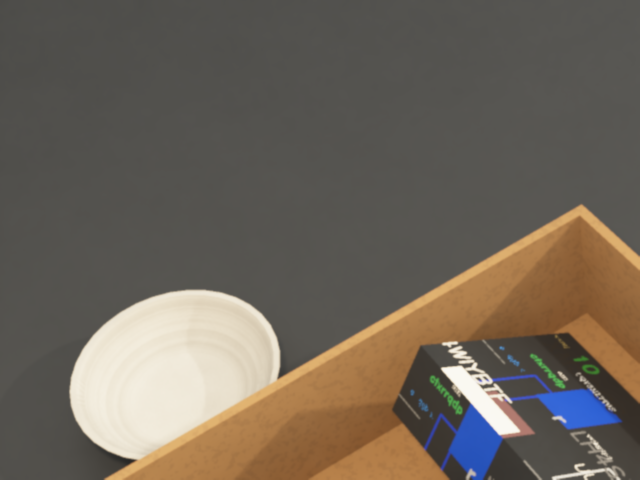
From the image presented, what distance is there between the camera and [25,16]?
1057 millimetres

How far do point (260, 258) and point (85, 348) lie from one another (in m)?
0.113

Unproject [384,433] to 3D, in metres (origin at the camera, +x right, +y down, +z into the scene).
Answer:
(0.031, 0.094, 0.771)

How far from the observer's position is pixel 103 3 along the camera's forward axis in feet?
3.451

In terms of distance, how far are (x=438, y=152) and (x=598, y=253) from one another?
17.3 centimetres

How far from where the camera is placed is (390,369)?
0.743 meters

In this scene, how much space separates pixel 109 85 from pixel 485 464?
1.402 feet

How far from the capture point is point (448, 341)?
75.4cm

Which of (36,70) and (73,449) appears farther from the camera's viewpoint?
(36,70)

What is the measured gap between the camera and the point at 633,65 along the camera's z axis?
92.3 cm

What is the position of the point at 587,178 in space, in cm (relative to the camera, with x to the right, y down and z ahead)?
(14.6, -3.4, 86.8)

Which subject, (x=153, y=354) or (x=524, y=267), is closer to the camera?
(x=524, y=267)

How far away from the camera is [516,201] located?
2.840ft

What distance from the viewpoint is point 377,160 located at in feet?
2.972

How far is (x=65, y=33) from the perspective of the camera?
40.81 inches

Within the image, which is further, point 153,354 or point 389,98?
point 389,98

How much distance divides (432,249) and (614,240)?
0.140 m
